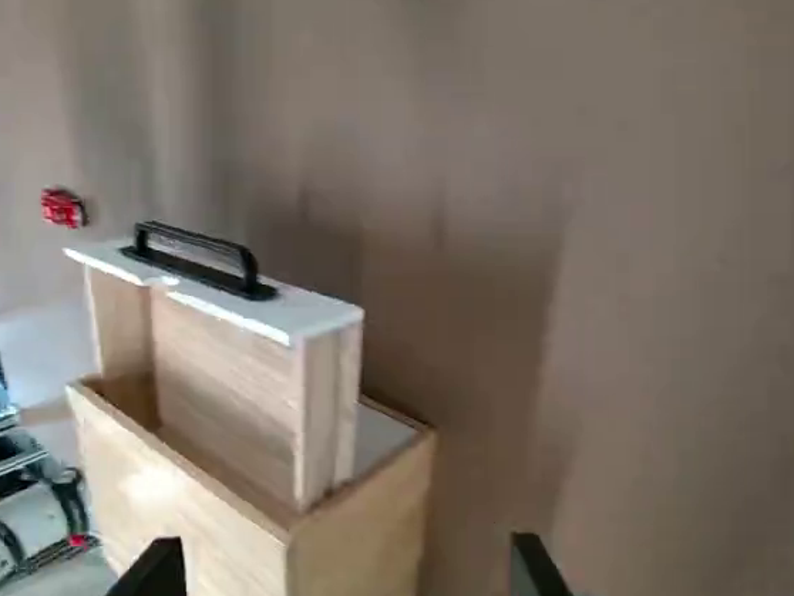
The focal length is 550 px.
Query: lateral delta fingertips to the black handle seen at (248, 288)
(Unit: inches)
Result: left by 3.9 in
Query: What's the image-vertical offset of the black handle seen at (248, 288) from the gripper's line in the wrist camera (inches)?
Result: up by 2.6 in
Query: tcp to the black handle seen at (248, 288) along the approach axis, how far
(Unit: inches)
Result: about 11.4 in
